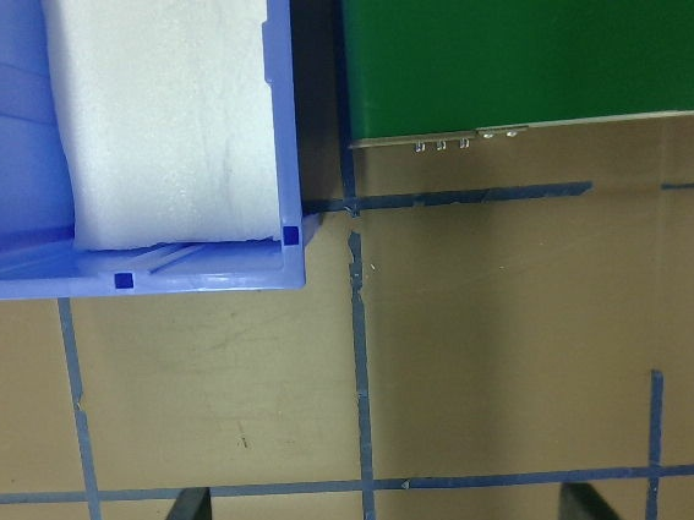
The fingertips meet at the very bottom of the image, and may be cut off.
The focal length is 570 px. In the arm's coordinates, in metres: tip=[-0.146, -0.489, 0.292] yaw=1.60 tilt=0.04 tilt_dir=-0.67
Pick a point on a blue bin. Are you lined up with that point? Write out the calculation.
Blue bin: at (7, 207)
Where the gripper would land: (363, 313)
Gap right in the image ≈ -0.223 m
Gap up in the image ≈ 0.089 m
Image right, in the arm's axes = (cos(yaw), sin(yaw)) = (cos(1.60), sin(1.60)) = (-0.029, 1.000)
Image up, in the arm's axes = (-sin(yaw), cos(yaw)) = (-1.000, -0.029)
Move = gap right * image right + gap up * image up = -0.223 * (-0.029, 1.000) + 0.089 * (-1.000, -0.029) = (-0.083, -0.226) m
Target = tip + move = (-0.146, -0.489) + (-0.083, -0.226) = (-0.229, -0.715) m
Length of the move = sqrt((-0.083)^2 + (-0.226)^2) = 0.241 m
Lined up (within 0.02 m)? 0.241 >= 0.02, so no
